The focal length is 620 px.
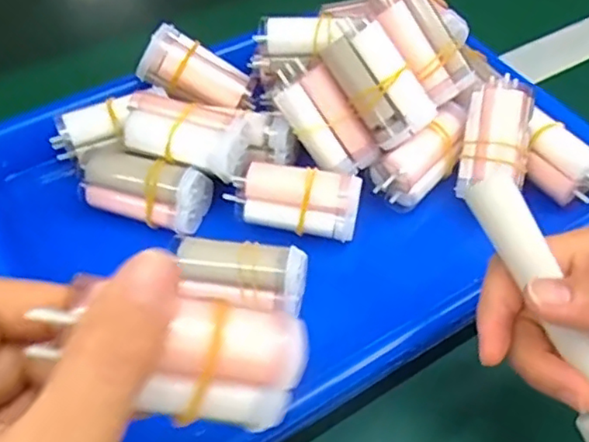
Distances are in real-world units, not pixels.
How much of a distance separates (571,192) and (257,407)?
0.786 ft

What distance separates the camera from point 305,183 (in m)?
0.33

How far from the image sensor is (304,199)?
32.9 centimetres

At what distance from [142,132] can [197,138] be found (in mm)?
29

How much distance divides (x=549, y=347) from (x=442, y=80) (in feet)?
0.56

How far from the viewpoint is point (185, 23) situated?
67.4cm

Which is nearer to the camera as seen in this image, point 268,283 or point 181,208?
point 268,283

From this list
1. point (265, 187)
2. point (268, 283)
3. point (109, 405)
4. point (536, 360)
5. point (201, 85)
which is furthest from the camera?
point (201, 85)

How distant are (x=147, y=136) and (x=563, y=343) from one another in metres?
0.23

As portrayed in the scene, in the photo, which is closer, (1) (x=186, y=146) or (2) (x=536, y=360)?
(2) (x=536, y=360)

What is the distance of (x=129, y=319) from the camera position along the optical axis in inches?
5.73

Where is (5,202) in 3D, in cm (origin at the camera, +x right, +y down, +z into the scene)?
(-15.9, -1.0, 35.5)

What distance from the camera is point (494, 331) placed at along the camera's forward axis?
0.23 m

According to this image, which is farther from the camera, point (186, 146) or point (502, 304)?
point (186, 146)

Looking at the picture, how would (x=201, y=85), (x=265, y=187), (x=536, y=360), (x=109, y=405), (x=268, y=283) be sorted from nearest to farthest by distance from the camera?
(x=109, y=405)
(x=536, y=360)
(x=268, y=283)
(x=265, y=187)
(x=201, y=85)

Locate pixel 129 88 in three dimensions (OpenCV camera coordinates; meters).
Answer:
(-0.099, -0.080, 0.386)

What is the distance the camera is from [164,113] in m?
0.34

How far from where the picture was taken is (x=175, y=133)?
335 millimetres

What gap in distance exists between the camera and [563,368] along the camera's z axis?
0.23 m

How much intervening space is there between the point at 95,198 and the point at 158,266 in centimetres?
20.5

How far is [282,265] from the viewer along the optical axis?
0.976 ft

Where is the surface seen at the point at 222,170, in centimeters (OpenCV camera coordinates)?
(-3.8, -2.7, 33.5)

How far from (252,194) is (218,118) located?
0.151 feet
